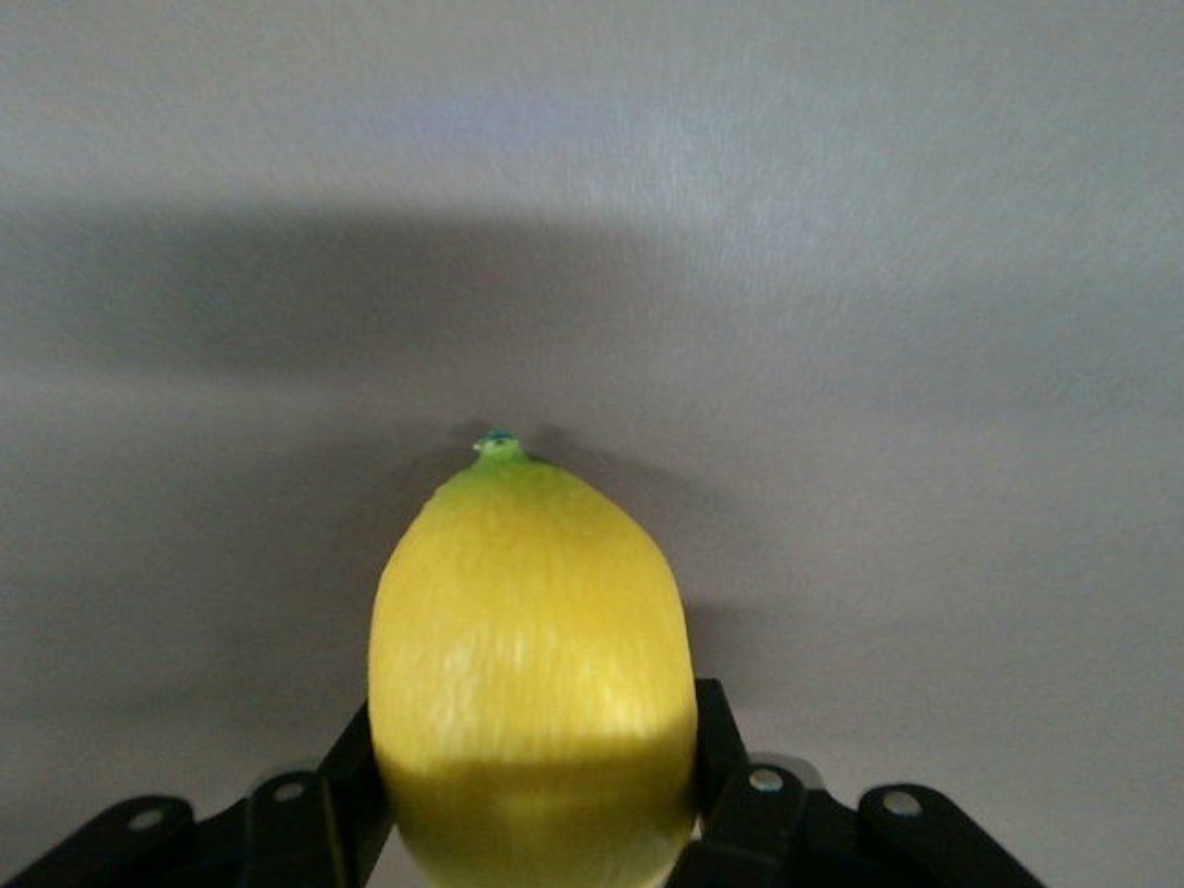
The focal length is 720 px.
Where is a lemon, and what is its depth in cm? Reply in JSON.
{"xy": [531, 679], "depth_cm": 11.1}
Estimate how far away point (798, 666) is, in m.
0.18
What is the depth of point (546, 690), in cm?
11.1
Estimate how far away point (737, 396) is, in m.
0.16
